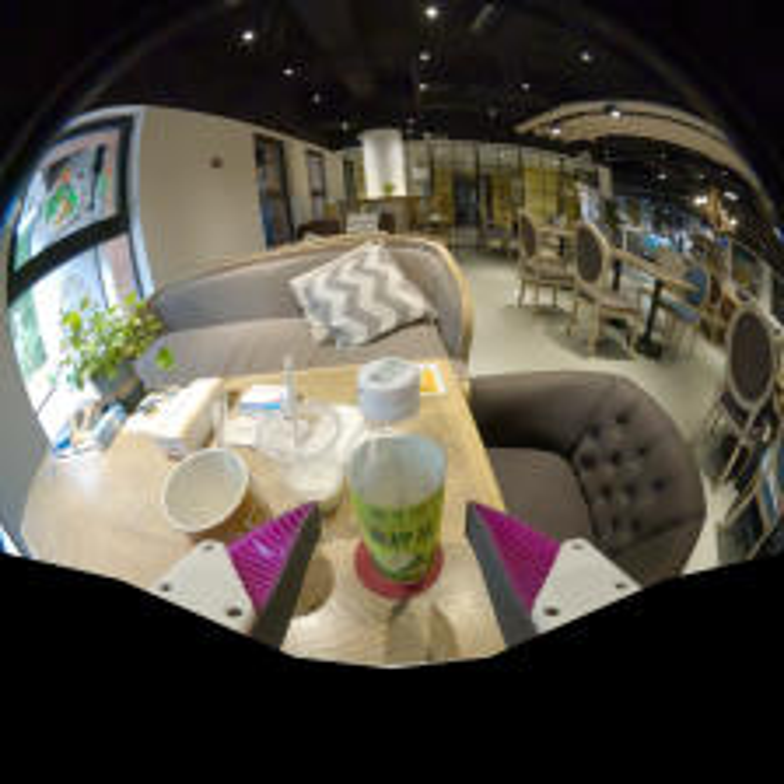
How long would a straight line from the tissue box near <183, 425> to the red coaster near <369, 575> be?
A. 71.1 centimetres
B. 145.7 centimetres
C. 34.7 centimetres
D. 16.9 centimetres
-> C. 34.7 centimetres
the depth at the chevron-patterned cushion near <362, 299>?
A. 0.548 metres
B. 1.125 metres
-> B. 1.125 metres
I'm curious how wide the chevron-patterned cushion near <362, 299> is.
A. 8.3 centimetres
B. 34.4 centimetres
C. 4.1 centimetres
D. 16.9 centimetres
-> B. 34.4 centimetres
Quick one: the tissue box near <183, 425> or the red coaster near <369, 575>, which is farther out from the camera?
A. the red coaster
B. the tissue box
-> B. the tissue box
